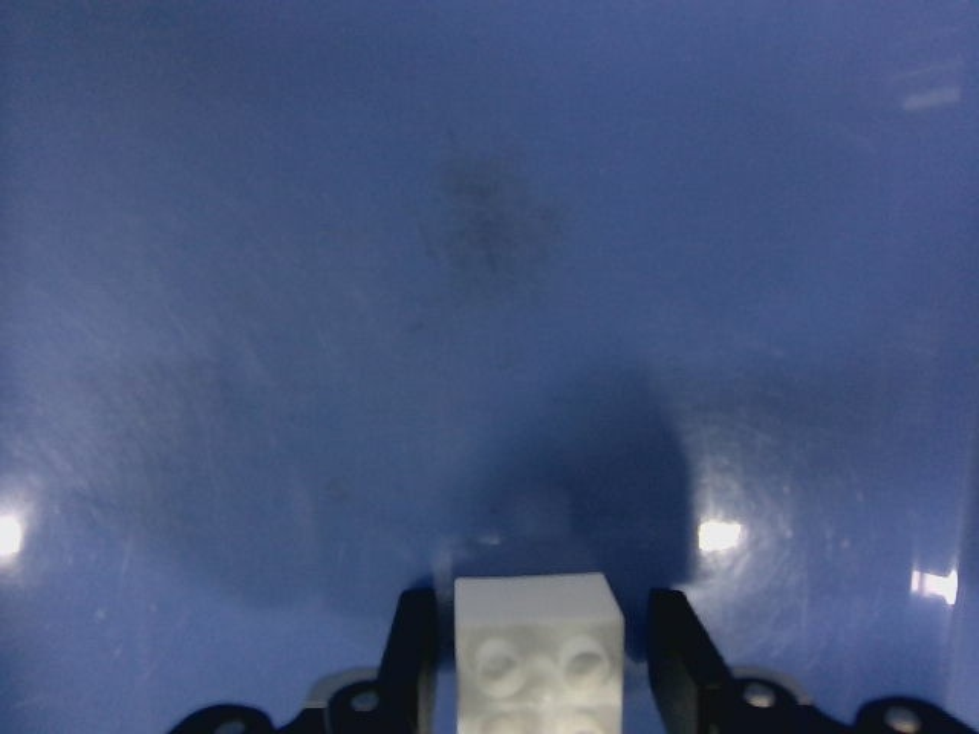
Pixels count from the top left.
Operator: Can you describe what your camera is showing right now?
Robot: A pale block with round studs sits between two black gripper fingers above a shiny, scuffed blue surface.
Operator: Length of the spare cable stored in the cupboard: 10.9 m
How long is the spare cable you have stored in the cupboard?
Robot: The spare cable is 10.9 m long.
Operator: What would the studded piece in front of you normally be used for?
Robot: Building things as a toy
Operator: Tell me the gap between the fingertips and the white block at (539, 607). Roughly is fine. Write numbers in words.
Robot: two centimetres
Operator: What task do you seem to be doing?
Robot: I seem to be picking up or placing a toy brick.
